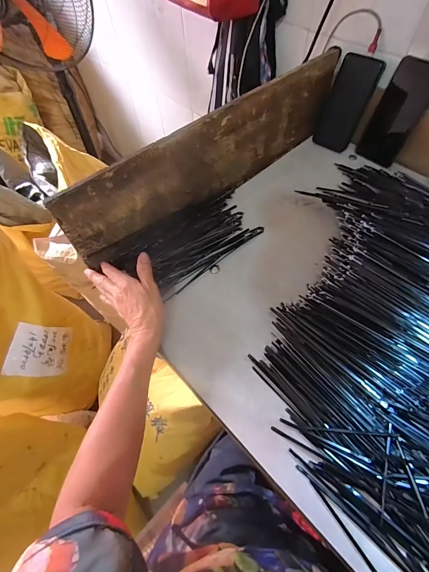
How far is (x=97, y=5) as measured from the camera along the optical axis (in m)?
0.976

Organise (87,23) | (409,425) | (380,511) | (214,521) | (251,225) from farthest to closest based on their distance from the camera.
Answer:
(87,23) → (251,225) → (214,521) → (409,425) → (380,511)

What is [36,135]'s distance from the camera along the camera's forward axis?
3.285ft

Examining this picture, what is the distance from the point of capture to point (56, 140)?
981mm

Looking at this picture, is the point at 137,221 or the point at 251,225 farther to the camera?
the point at 251,225

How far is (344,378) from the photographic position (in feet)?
1.224

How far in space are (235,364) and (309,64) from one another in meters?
0.530

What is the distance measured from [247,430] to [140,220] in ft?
1.094

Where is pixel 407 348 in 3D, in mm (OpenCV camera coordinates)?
(233, 76, 360)

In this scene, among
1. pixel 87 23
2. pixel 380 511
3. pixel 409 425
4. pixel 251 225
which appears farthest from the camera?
pixel 87 23

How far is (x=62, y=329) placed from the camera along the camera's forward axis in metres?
0.800

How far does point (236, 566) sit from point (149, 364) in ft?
0.687

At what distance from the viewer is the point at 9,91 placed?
116.1cm

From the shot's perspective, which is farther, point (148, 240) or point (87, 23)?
point (87, 23)

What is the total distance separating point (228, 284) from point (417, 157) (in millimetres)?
445

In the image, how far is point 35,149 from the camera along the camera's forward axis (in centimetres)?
103.3

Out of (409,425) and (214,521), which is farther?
(214,521)

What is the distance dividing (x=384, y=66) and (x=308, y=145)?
0.173m

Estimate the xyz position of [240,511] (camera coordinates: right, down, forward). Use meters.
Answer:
(0.037, 0.322, 0.424)

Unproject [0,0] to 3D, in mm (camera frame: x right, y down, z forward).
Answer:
(-512, -683, 691)

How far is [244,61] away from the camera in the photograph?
2.053 feet

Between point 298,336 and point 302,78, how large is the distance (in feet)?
1.489

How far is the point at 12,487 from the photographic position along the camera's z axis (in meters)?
0.652
